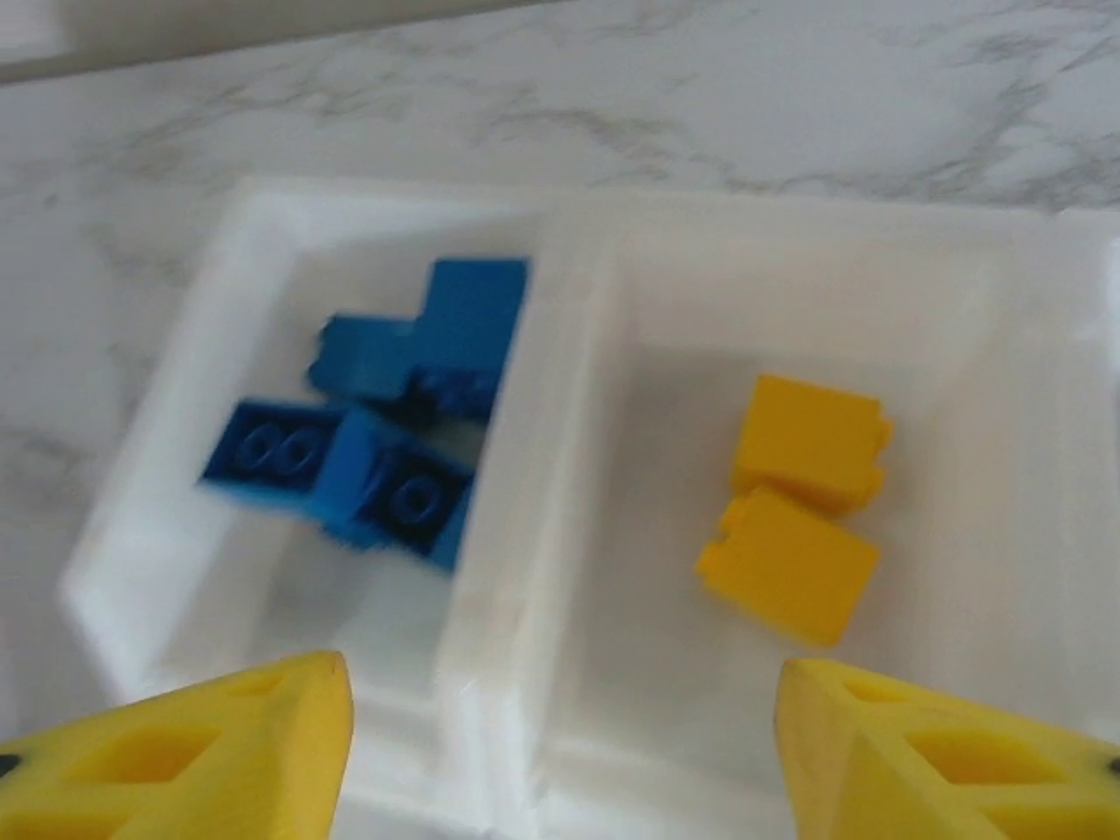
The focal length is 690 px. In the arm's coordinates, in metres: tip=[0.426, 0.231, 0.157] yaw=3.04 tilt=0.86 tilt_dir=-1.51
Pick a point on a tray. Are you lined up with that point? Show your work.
Tray: pixel (525, 580)
Spot straight below the gripper: (647, 714)
Error right in the image ≈ -0.021 m
Error up in the image ≈ 0.028 m
Image right, in the arm's axes = (cos(yaw), sin(yaw)) = (cos(3.04), sin(3.04)) = (-0.995, 0.101)
Image up, in the arm's axes = (-sin(yaw), cos(yaw)) = (-0.101, -0.995)
Move = error right * image right + error up * image up = -0.021 * (-0.995, 0.101) + 0.028 * (-0.101, -0.995) = (0.018, -0.030) m
Goal = tip + move = (0.426, 0.231) + (0.018, -0.030) = (0.444, 0.201) m
Length of the move = sqrt(0.018^2 + (-0.030)^2) = 0.035 m
Lined up (within 0.02 m)? 0.035 >= 0.02, so no
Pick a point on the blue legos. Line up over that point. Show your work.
Blue legos: pixel (396, 464)
Spot straight below the gripper: (647, 714)
Error right in the image ≈ -0.074 m
Error up in the image ≈ 0.073 m
Image right, in the arm's axes = (cos(yaw), sin(yaw)) = (cos(3.04), sin(3.04)) = (-0.995, 0.101)
Image up, in the arm's axes = (-sin(yaw), cos(yaw)) = (-0.101, -0.995)
Move = error right * image right + error up * image up = -0.074 * (-0.995, 0.101) + 0.073 * (-0.101, -0.995) = (0.066, -0.080) m
Goal = tip + move = (0.426, 0.231) + (0.066, -0.080) = (0.492, 0.151) m
Length of the move = sqrt(0.066^2 + (-0.080)^2) = 0.104 m
Lined up to begin with (within 0.02 m)? 0.104 >= 0.02, so no
